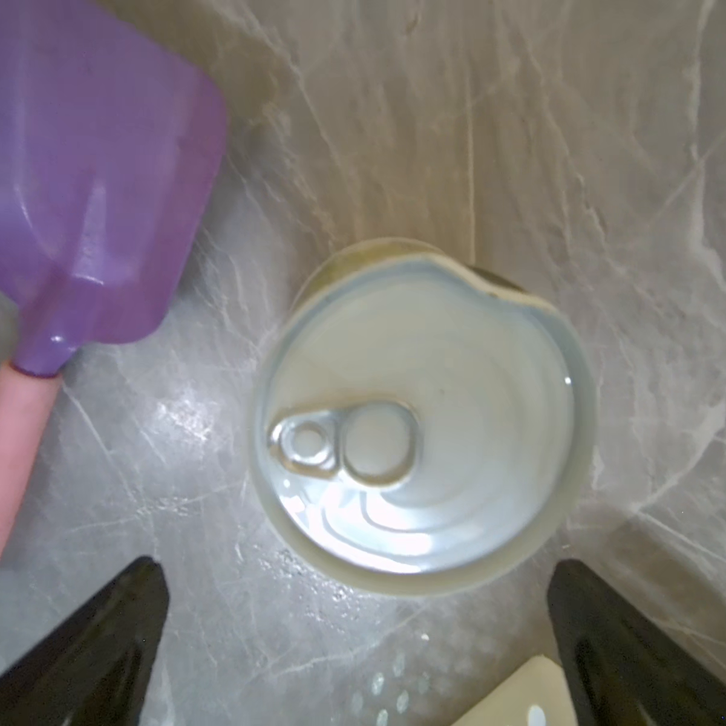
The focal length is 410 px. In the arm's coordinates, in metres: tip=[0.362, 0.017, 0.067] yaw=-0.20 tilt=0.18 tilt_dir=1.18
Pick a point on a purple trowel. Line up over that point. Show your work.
Purple trowel: pixel (79, 124)
Spot straight below the gripper: (350, 567)
Gap right in the image ≈ -0.072 m
Gap up in the image ≈ 0.100 m
Image right, in the arm's axes = (cos(yaw), sin(yaw)) = (cos(-0.20), sin(-0.20)) = (0.980, -0.199)
Image up, in the arm's axes = (-sin(yaw), cos(yaw)) = (0.199, 0.980)
Move = gap right * image right + gap up * image up = -0.072 * (0.980, -0.199) + 0.100 * (0.199, 0.980) = (-0.051, 0.112) m
Goal = tip + move = (0.362, 0.017) + (-0.051, 0.112) = (0.311, 0.129) m
Length of the move = sqrt((-0.051)^2 + 0.112^2) = 0.123 m
Lined up to begin with (within 0.02 m)? 0.123 >= 0.02, so no
